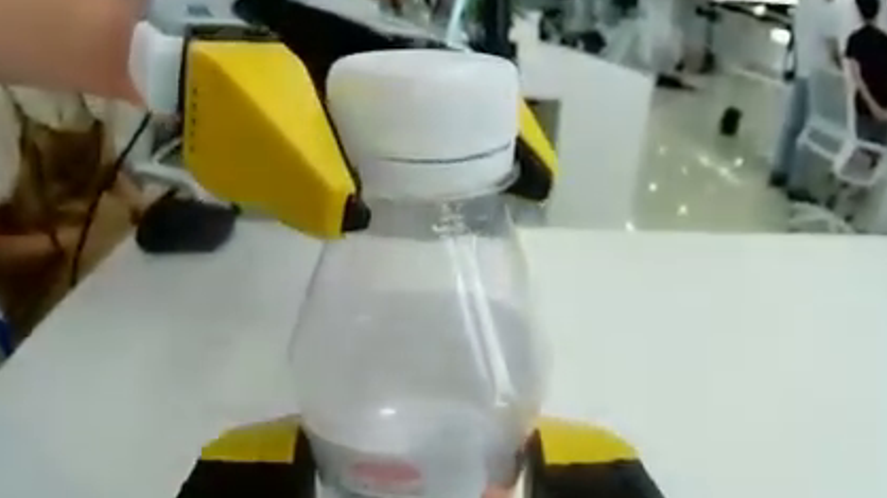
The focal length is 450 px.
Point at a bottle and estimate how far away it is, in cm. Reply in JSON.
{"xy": [416, 346], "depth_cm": 7.8}
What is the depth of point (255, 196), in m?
0.083
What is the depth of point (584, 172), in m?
1.852
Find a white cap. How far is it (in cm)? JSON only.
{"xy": [427, 117], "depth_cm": 6.6}
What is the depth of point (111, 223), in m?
0.630
